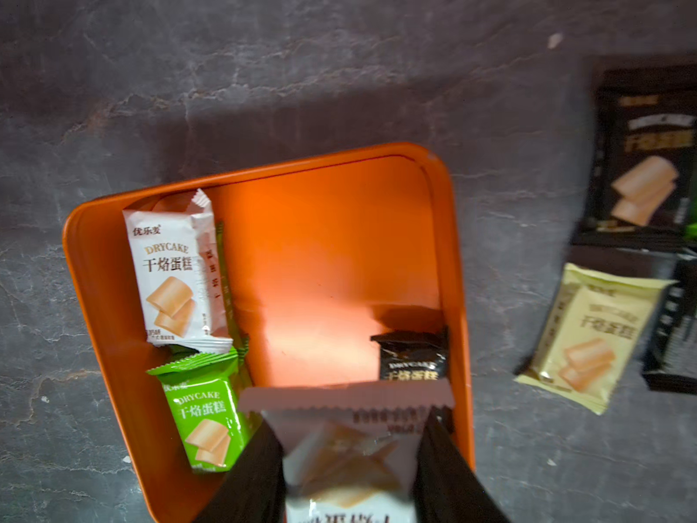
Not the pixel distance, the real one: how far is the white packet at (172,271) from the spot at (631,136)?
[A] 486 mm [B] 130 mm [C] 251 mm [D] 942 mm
C
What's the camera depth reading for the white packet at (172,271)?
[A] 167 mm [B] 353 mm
A
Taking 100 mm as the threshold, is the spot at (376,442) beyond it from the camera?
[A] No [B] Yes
A
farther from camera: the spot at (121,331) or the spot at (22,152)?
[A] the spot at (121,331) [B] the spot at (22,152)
B
